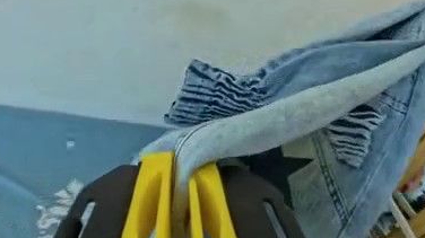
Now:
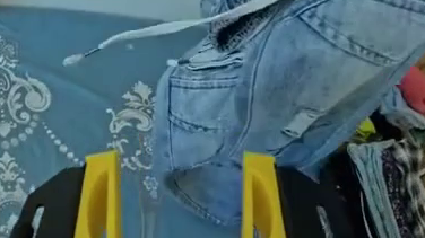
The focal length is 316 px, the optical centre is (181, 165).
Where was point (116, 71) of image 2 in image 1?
[53, 169]
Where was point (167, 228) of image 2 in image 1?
out of view
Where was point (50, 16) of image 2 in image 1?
out of view
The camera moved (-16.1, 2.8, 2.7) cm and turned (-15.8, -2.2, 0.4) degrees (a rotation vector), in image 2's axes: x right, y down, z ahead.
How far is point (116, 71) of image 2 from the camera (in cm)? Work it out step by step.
In image 1: (53, 169)
Lens distortion: too large to triangulate
Depth by eye ≈ 82.3 cm
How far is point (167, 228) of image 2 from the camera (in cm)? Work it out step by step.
In image 1: out of view, so can't triangulate
Depth by eye ≈ 67.2 cm
